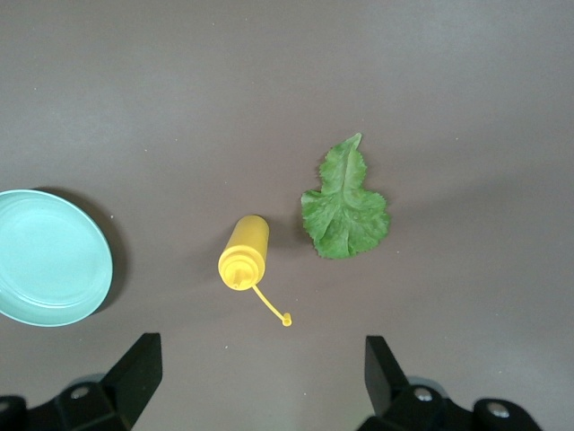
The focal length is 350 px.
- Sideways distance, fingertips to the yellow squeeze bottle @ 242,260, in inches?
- 1.3 in to the left
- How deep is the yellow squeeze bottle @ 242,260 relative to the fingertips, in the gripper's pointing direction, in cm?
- 17.9 cm
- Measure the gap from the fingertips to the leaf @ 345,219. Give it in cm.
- 32.8 cm
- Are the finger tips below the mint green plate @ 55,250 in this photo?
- yes
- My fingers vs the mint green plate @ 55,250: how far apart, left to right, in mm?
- 314 mm to the left
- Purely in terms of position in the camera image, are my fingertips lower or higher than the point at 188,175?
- lower
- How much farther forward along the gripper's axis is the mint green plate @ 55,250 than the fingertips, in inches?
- 12.6 in
